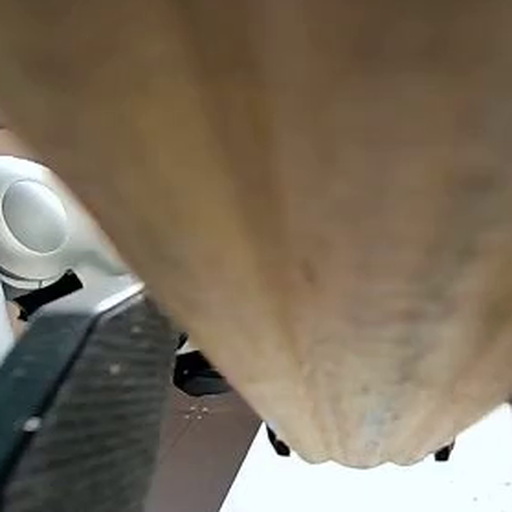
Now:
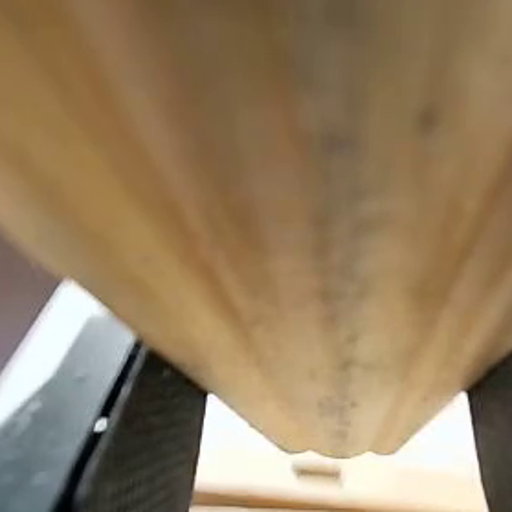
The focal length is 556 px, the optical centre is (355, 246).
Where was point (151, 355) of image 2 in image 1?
on the gripper
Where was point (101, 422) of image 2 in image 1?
on the gripper
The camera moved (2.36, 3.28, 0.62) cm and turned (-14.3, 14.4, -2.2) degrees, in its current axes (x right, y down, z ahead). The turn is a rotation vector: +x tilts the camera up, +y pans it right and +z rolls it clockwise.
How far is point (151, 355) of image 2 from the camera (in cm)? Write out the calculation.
In image 1: it moves with the camera, so can't triangulate
Depth by eye ≈ 7.0 cm
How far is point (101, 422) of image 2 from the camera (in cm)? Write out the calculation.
In image 1: it moves with the camera, so can't triangulate
Depth by eye ≈ 6.2 cm
